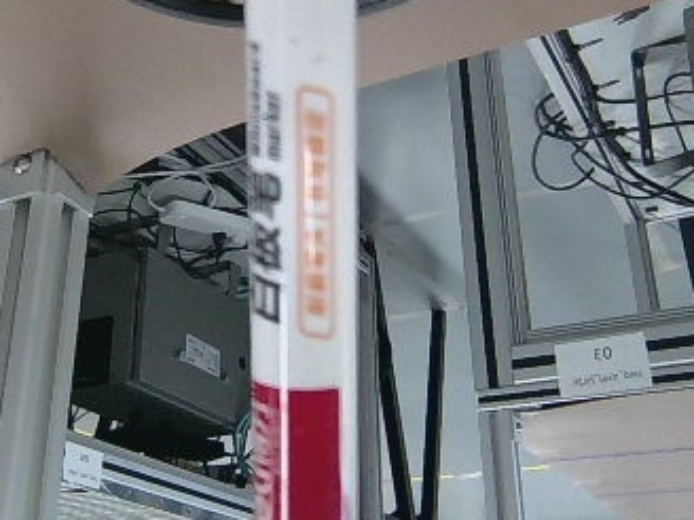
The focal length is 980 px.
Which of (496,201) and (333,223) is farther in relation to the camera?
(496,201)

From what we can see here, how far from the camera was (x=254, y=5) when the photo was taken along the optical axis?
0.391 feet

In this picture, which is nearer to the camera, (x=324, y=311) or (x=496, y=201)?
(x=324, y=311)

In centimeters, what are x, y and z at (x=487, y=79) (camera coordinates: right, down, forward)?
(15.5, -20.1, 110.1)

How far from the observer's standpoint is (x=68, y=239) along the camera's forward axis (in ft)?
1.426

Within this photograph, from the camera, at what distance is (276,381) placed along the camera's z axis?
0.413 feet

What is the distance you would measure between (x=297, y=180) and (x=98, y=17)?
256 millimetres

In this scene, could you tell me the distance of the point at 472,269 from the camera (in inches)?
40.58

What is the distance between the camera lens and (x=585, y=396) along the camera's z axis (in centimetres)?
93.7

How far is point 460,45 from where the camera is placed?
1.237ft

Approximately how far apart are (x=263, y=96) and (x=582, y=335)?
86.9 cm

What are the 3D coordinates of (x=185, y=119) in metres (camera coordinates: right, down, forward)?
(-0.069, -0.060, 0.411)

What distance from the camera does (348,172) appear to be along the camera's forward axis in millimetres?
123

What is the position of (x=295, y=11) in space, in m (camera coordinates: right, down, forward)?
(-0.006, -0.030, 0.117)

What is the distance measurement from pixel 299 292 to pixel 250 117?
23mm

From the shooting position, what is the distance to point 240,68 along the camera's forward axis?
38.1 centimetres

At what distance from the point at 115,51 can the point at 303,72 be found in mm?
270

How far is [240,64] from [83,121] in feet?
0.263

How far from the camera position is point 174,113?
40.6 centimetres

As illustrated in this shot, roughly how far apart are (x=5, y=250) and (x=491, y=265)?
2.184ft
